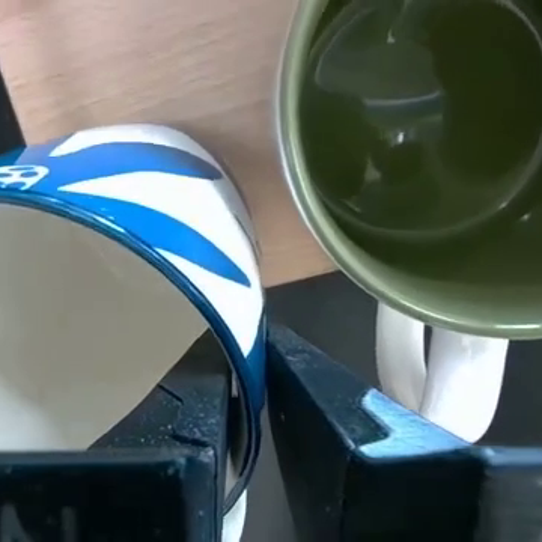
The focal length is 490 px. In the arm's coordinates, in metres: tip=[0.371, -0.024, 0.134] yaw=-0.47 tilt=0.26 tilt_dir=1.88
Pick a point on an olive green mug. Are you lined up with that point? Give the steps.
Olive green mug: at (440, 151)
Where the gripper would land: (280, 280)
Offset right in the picture ≈ 0.053 m
Offset up in the picture ≈ 0.050 m
Picture right, in the arm's axes = (cos(yaw), sin(yaw)) = (cos(-0.47), sin(-0.47)) = (0.892, -0.453)
Picture up, in the arm's axes = (-sin(yaw), cos(yaw)) = (0.453, 0.892)
Move = offset right * picture right + offset up * picture up = 0.053 * (0.892, -0.453) + 0.050 * (0.453, 0.892) = (0.070, 0.021) m
Target = tip + move = (0.371, -0.024) + (0.070, 0.021) = (0.441, -0.003) m
Distance to move = sqrt(0.070^2 + 0.021^2) = 0.073 m
Lined up (within 0.02 m)? 0.073 >= 0.02, so no
